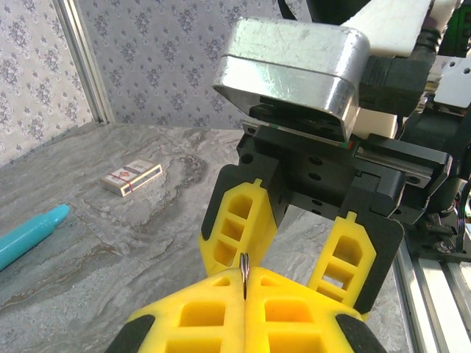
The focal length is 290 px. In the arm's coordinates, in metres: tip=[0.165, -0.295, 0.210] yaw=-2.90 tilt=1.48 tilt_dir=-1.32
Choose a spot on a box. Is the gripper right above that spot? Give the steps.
Box: at (131, 176)
Going straight down, the gripper lands: below the image
Gap right in the image ≈ -0.202 m
Gap up in the image ≈ 0.358 m
Image right, in the arm's axes = (cos(yaw), sin(yaw)) = (cos(-2.90), sin(-2.90)) = (-0.971, -0.239)
Image up, in the arm's axes = (-sin(yaw), cos(yaw)) = (0.239, -0.971)
Move = gap right * image right + gap up * image up = -0.202 * (-0.971, -0.239) + 0.358 * (0.239, -0.971) = (0.282, -0.299) m
Target = tip + move = (0.165, -0.295) + (0.282, -0.299) = (0.447, -0.594) m
Length of the move = sqrt(0.282^2 + (-0.299)^2) = 0.411 m
Lined up (within 0.02 m)? 0.411 >= 0.02, so no
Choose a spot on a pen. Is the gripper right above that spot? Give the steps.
Pen: at (29, 235)
Going straight down, the gripper lands: below the image
Gap right in the image ≈ -0.292 m
Gap up in the image ≈ 0.217 m
Image right, in the arm's axes = (cos(yaw), sin(yaw)) = (cos(-2.90), sin(-2.90)) = (-0.971, -0.239)
Image up, in the arm's axes = (-sin(yaw), cos(yaw)) = (0.239, -0.971)
Move = gap right * image right + gap up * image up = -0.292 * (-0.971, -0.239) + 0.217 * (0.239, -0.971) = (0.335, -0.141) m
Target = tip + move = (0.165, -0.295) + (0.335, -0.141) = (0.500, -0.436) m
Length of the move = sqrt(0.335^2 + (-0.141)^2) = 0.363 m
Lined up (within 0.02 m)? 0.363 >= 0.02, so no
